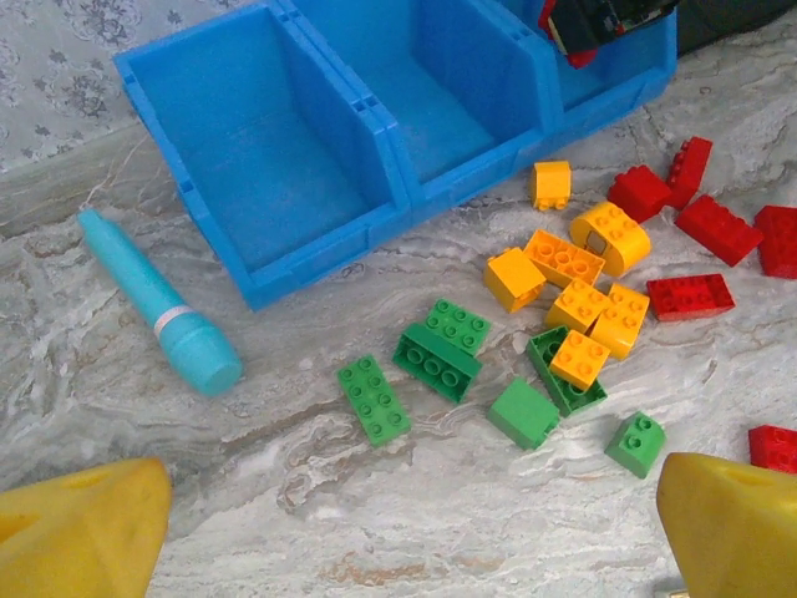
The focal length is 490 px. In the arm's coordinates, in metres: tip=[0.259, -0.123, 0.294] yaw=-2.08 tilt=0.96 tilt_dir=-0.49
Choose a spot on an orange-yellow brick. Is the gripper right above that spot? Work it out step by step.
Orange-yellow brick: pixel (618, 327)
Going straight down, the gripper lands at: (424, 548)
Gap right in the picture ≈ 0.157 m
Gap up in the picture ≈ 0.156 m
Picture right, in the arm's axes = (cos(yaw), sin(yaw)) = (cos(-2.08), sin(-2.08)) = (-0.487, -0.873)
Picture up, in the arm's axes = (-sin(yaw), cos(yaw)) = (0.873, -0.487)
Move = gap right * picture right + gap up * picture up = 0.157 * (-0.487, -0.873) + 0.156 * (0.873, -0.487) = (0.060, -0.213) m
Target = tip + move = (0.259, -0.123) + (0.060, -0.213) = (0.319, -0.336) m
Distance to move = sqrt(0.060^2 + (-0.213)^2) = 0.221 m
Lined up (within 0.02 m)? 0.221 >= 0.02, so no
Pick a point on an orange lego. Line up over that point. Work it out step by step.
Orange lego: pixel (561, 261)
Going straight down, the gripper lands at: (424, 548)
Gap right in the picture ≈ 0.122 m
Gap up in the picture ≈ 0.223 m
Picture right, in the arm's axes = (cos(yaw), sin(yaw)) = (cos(-2.08), sin(-2.08)) = (-0.487, -0.873)
Picture up, in the arm's axes = (-sin(yaw), cos(yaw)) = (0.873, -0.487)
Move = gap right * picture right + gap up * picture up = 0.122 * (-0.487, -0.873) + 0.223 * (0.873, -0.487) = (0.135, -0.215) m
Target = tip + move = (0.259, -0.123) + (0.135, -0.215) = (0.394, -0.338) m
Distance to move = sqrt(0.135^2 + (-0.215)^2) = 0.254 m
Lined up before the move (within 0.02 m)? 0.254 >= 0.02, so no
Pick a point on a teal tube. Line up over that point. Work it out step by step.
Teal tube: pixel (194, 345)
Going straight down, the gripper lands at: (424, 548)
Gap right in the picture ≈ -0.168 m
Gap up in the picture ≈ 0.133 m
Picture right, in the arm's axes = (cos(yaw), sin(yaw)) = (cos(-2.08), sin(-2.08)) = (-0.487, -0.873)
Picture up, in the arm's axes = (-sin(yaw), cos(yaw)) = (0.873, -0.487)
Move = gap right * picture right + gap up * picture up = -0.168 * (-0.487, -0.873) + 0.133 * (0.873, -0.487) = (0.198, 0.082) m
Target = tip + move = (0.259, -0.123) + (0.198, 0.082) = (0.457, -0.041) m
Distance to move = sqrt(0.198^2 + 0.082^2) = 0.214 m
Lined up before the move (within 0.02 m)? 0.214 >= 0.02, so no
